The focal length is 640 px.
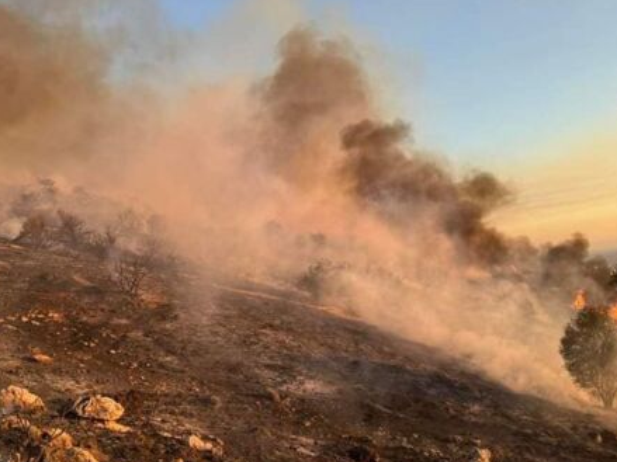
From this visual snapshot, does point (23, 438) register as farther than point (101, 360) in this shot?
No

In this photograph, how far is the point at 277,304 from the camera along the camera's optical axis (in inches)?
1150

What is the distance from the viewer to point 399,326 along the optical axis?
30.7 metres

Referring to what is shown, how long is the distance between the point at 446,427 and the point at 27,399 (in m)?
10.3

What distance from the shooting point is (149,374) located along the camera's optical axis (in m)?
16.8

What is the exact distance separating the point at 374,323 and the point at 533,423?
38.6 ft

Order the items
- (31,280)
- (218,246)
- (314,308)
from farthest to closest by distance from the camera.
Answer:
(218,246)
(314,308)
(31,280)

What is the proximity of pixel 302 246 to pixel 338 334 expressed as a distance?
20928mm

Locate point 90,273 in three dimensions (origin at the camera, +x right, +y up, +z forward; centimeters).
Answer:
(-952, -185, 2773)

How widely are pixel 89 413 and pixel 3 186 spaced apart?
4667 centimetres

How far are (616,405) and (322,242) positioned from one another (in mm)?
26002

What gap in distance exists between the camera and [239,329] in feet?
75.9

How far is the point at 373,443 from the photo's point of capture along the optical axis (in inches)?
565

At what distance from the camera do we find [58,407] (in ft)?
41.8

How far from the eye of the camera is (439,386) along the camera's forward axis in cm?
2079

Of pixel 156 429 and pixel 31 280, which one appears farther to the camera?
pixel 31 280

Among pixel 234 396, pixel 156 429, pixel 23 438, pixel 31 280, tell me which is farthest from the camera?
pixel 31 280

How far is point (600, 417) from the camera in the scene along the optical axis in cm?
2067

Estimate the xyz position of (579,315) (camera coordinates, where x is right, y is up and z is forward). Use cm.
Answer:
(1000, -312, 2428)

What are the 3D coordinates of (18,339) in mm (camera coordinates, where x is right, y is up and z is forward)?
(-8172, -3057, 17801)

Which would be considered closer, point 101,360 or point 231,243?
point 101,360

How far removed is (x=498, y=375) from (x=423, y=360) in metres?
2.78

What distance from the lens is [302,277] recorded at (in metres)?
37.4
